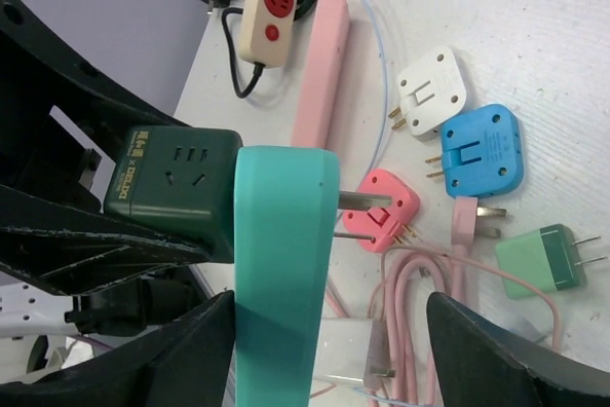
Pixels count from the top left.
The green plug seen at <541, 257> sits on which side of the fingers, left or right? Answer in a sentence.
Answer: The lateral correction needed for the green plug seen at <541, 257> is to the right.
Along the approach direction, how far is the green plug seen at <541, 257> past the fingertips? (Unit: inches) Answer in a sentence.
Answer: The approach-axis offset between the TCP and the green plug seen at <541, 257> is 3.0 in.
